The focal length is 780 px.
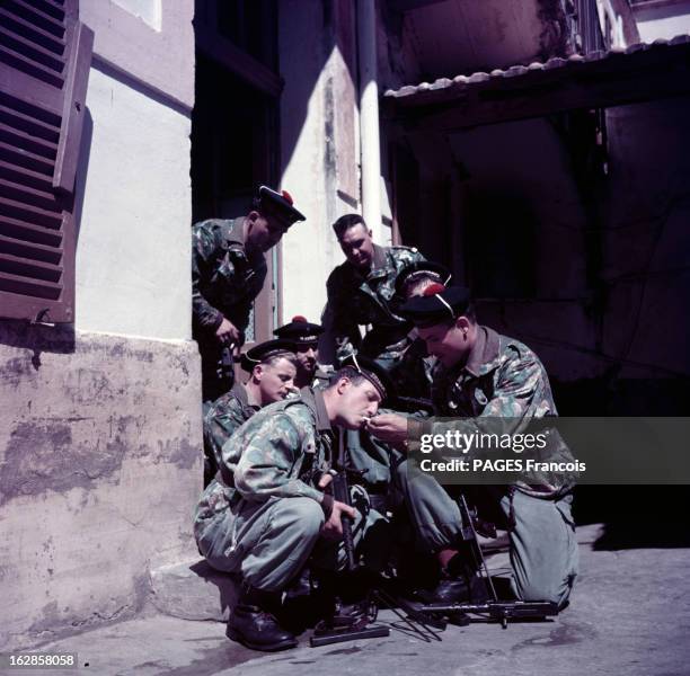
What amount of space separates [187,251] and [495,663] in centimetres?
262

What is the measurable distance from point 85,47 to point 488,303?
673 cm

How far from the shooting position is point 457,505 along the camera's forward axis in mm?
3742

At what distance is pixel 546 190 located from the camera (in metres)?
9.70

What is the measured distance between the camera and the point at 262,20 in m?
6.30

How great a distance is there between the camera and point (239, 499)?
3.56 metres

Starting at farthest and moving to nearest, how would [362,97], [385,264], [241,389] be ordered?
[362,97] → [385,264] → [241,389]

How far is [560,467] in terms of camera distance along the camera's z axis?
388 centimetres

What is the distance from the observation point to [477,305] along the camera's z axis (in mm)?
9555

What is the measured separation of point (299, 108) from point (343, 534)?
12.5 ft

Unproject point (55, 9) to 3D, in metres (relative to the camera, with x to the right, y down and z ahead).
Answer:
(-1.29, -1.46, 3.48)

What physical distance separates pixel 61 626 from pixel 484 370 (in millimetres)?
2236

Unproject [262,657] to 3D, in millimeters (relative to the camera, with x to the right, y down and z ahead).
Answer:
(-331, 1276, 3131)

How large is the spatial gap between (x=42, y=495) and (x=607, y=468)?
7.53 metres

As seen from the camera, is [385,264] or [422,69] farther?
[422,69]

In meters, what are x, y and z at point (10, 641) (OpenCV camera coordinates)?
(-1.31, 1.19, 3.08)

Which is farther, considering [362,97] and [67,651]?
[362,97]

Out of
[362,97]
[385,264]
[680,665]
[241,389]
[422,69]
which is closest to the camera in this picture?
[680,665]

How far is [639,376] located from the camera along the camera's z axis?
928 cm

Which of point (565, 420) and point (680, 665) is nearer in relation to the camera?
point (680, 665)

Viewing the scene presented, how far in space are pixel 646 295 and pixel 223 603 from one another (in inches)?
282

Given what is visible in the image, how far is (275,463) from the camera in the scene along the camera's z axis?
3.32 meters

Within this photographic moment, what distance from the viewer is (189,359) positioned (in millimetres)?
4129
